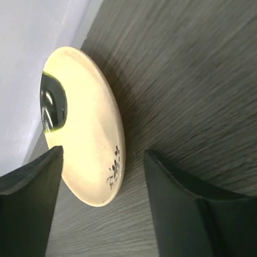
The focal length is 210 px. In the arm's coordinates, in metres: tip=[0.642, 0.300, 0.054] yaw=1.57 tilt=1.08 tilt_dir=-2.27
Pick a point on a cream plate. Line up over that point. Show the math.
Cream plate: at (87, 128)
Spot straight below the gripper: (129, 146)
Offset right in the image ≈ -0.046 m
Offset up in the image ≈ 0.005 m
Image right, in the arm's axes = (cos(yaw), sin(yaw)) = (cos(1.57), sin(1.57)) = (0.001, 1.000)
Image up, in the arm's axes = (-sin(yaw), cos(yaw)) = (-1.000, 0.001)
Move = offset right × image right + offset up × image up = -0.046 × (0.001, 1.000) + 0.005 × (-1.000, 0.001) = (-0.005, -0.046) m
Target = tip + move = (0.642, 0.300) + (-0.005, -0.046) = (0.637, 0.254) m
Length of the move = √((-0.005)² + (-0.046)²) = 0.046 m
Already lined up (within 0.02 m)? 0.046 ≥ 0.02, so no
